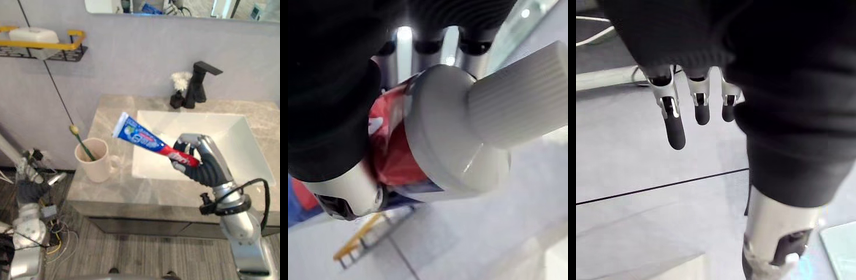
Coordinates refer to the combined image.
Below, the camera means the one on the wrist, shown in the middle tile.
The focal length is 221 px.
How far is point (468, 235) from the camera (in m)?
0.553
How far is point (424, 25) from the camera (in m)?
0.105
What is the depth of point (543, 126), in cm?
8.0
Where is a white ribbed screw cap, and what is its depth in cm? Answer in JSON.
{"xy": [532, 99], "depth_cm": 7.5}
